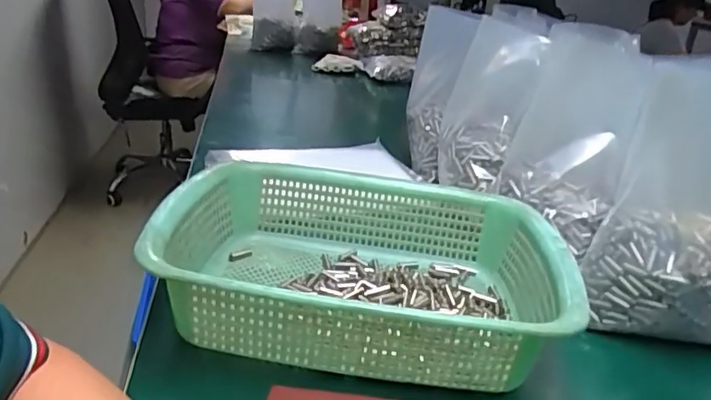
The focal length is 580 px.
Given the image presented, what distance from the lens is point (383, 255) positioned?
549 millimetres

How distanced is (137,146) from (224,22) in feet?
2.50

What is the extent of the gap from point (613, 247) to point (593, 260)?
0.02 meters

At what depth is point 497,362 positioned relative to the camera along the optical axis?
0.36 meters

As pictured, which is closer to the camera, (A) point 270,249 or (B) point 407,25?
(A) point 270,249

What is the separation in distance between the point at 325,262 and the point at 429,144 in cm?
31.5

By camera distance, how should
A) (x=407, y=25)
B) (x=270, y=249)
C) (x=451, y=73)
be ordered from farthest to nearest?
(x=407, y=25)
(x=451, y=73)
(x=270, y=249)

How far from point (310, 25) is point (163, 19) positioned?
0.91m

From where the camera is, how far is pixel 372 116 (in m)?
1.52

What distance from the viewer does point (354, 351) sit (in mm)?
371

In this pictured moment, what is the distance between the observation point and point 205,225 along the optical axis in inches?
18.69

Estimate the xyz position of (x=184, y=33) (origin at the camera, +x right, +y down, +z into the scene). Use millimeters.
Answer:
(-687, -670, 2338)

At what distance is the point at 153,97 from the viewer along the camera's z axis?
240.6 cm

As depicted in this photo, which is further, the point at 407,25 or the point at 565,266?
the point at 407,25

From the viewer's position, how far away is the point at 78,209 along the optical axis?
99.41 inches

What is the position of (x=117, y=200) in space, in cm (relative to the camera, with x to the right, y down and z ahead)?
(-101.1, 0.2, 247.0)

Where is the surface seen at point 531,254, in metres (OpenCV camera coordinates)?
(0.145, 0.045, 0.476)

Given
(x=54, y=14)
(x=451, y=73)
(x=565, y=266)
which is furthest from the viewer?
(x=54, y=14)

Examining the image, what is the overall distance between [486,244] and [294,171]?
189mm

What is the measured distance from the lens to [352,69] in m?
1.46

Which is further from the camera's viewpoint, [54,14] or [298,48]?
[54,14]

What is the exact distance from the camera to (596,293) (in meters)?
0.47

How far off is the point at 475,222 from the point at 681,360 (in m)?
0.20
